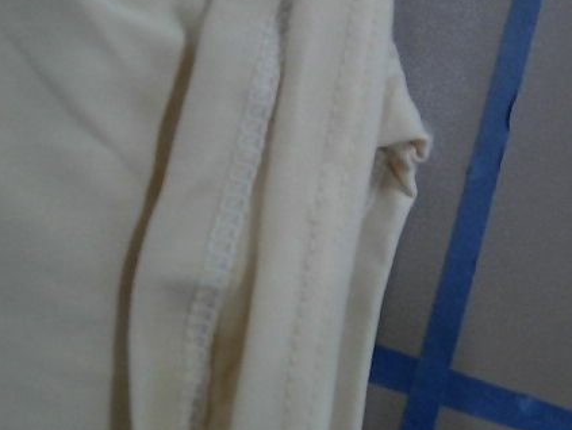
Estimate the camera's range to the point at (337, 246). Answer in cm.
14.4 cm.
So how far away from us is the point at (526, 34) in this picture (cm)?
19.0 cm.
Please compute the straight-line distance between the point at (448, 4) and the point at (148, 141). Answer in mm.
97 mm.
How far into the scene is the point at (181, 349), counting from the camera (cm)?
13.8 cm.
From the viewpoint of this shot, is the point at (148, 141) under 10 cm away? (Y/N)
N.
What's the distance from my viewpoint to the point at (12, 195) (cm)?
13.9 cm.
